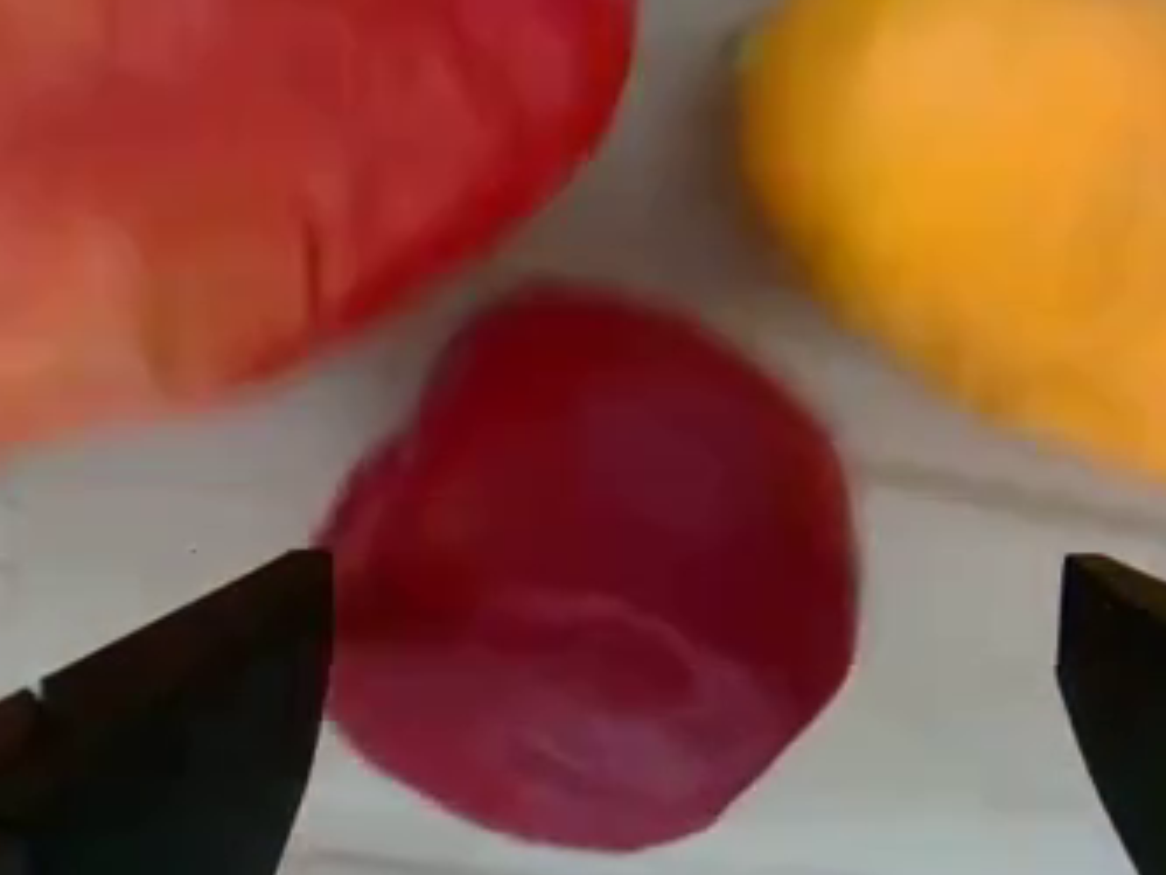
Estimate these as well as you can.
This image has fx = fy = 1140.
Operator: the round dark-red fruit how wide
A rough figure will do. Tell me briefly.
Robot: The breadth of the round dark-red fruit is about 0.05m.
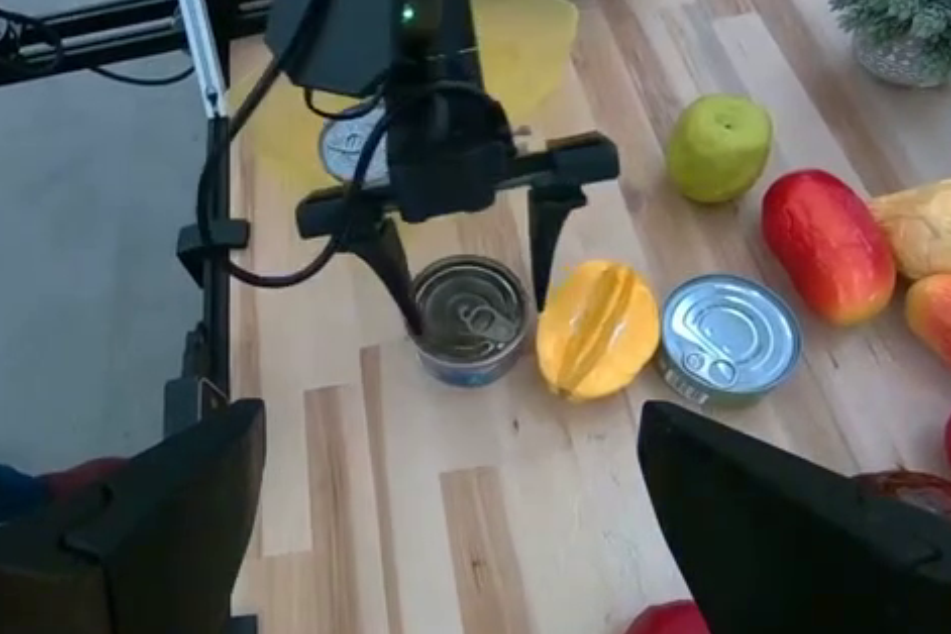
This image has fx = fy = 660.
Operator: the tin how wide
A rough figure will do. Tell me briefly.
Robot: The breadth of the tin is about 0.07m.
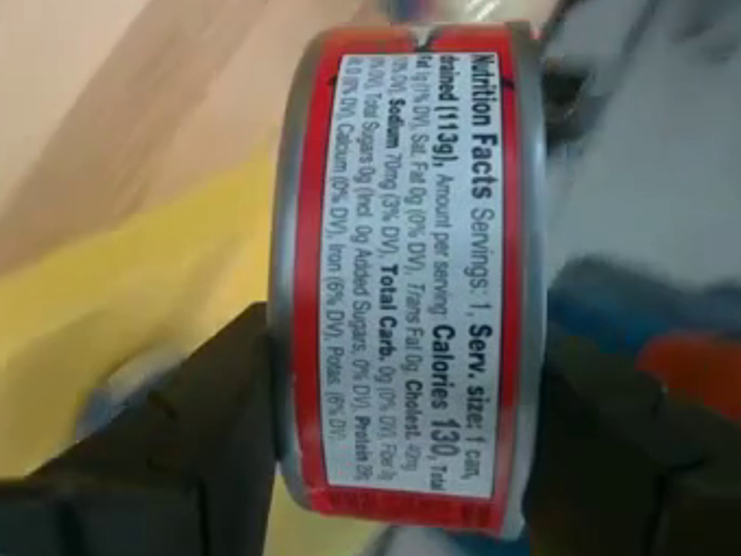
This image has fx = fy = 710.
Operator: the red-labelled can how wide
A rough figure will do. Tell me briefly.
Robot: The breadth of the red-labelled can is about 0.03m.
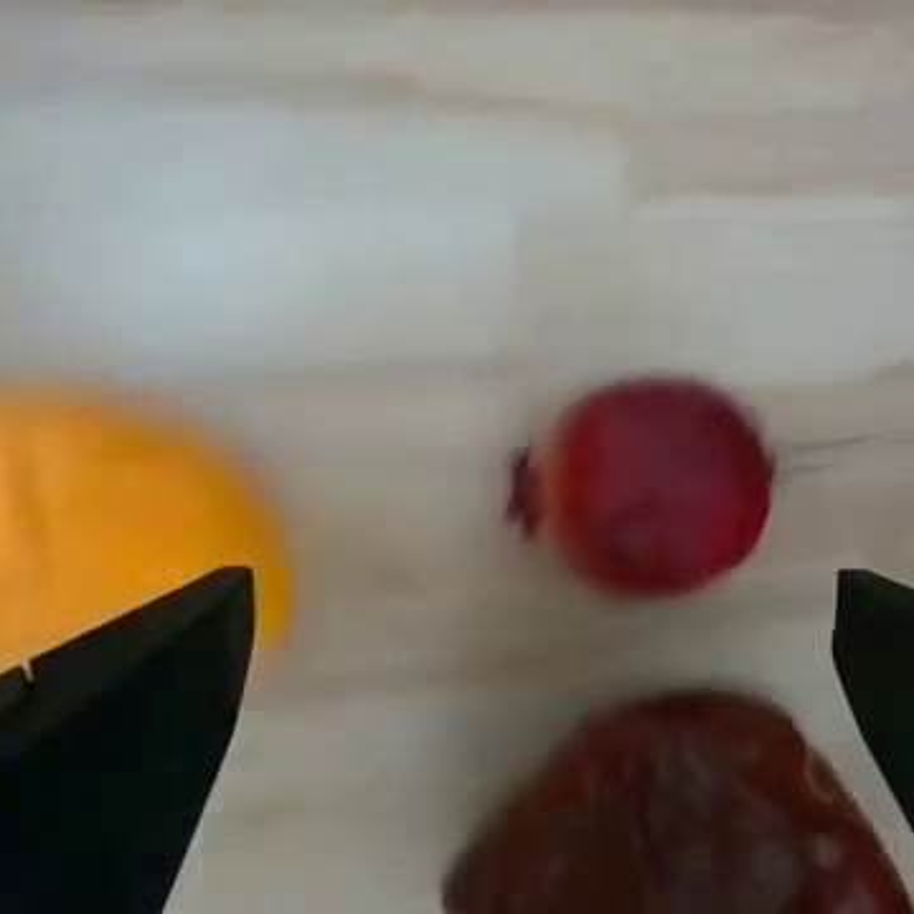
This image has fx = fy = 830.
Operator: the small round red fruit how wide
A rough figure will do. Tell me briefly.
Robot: The breadth of the small round red fruit is about 0.04m.
